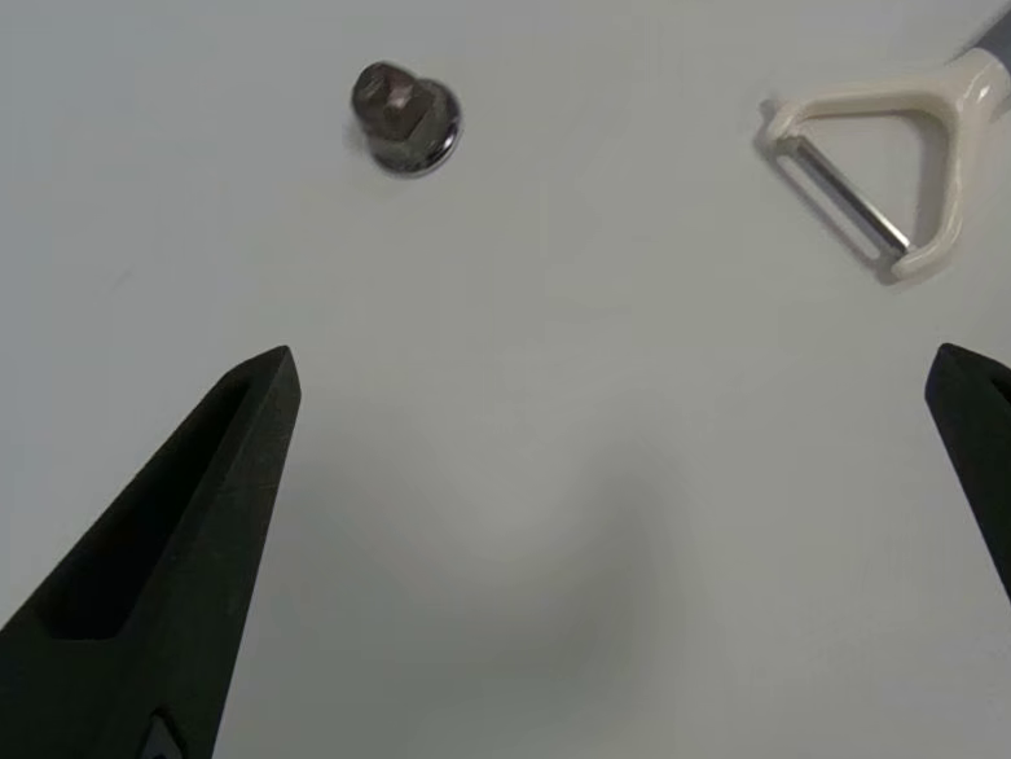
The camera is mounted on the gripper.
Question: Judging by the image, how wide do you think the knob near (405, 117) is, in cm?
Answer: 3.7 centimetres, roughly.

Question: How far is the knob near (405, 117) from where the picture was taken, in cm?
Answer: Roughly 27.2 centimetres from the viewpoint.

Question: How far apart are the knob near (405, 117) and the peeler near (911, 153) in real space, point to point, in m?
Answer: Roughly 0.158 metres.

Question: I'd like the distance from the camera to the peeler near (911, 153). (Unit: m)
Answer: Maybe 0.248 metres.

